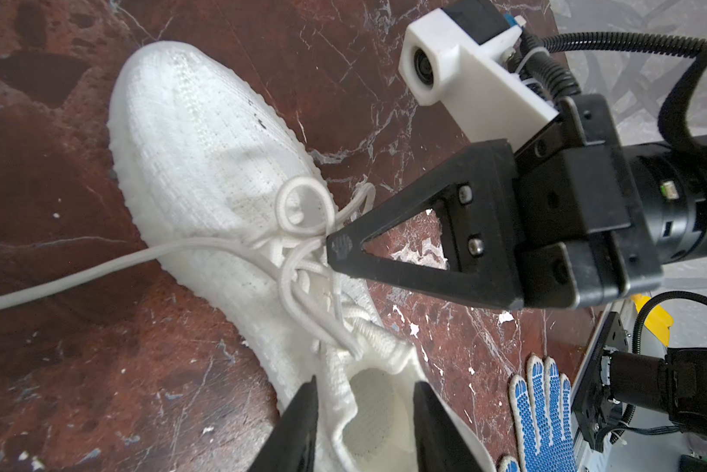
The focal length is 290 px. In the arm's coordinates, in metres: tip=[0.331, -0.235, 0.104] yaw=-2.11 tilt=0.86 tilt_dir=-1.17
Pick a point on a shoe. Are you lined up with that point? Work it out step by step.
Shoe: pixel (217, 172)
Spot straight below the gripper: (323, 381)
Offset right in the image ≈ -0.039 m
Offset up in the image ≈ 0.085 m
Image right, in the arm's axes = (cos(yaw), sin(yaw)) = (cos(-2.11), sin(-2.11)) = (-0.513, -0.858)
Image up, in the arm's axes = (-sin(yaw), cos(yaw)) = (0.858, -0.513)
Move = offset right × image right + offset up × image up = -0.039 × (-0.513, -0.858) + 0.085 × (0.858, -0.513) = (0.093, -0.010) m
Goal = tip + move = (0.331, -0.235) + (0.093, -0.010) = (0.424, -0.245) m
Distance to move = √(0.093² + (-0.010)²) = 0.094 m
Lined up (within 0.02 m)? 0.094 ≥ 0.02, so no
